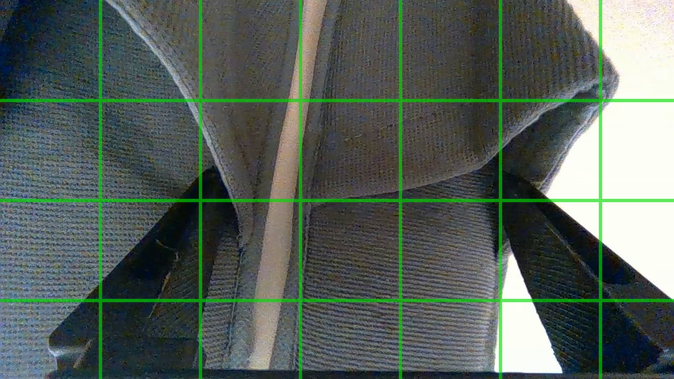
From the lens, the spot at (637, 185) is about 16.5 centimeters away.
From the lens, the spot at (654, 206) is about 16.6 centimeters away.
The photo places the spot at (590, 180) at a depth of 16.0 centimeters.
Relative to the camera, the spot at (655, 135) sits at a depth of 16.7 centimeters.
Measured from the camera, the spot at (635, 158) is 16.5 centimeters away.
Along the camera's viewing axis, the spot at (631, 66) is 16.6 centimeters out.
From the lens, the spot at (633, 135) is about 16.5 centimeters away.
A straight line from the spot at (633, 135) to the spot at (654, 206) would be 3.7 centimeters long.
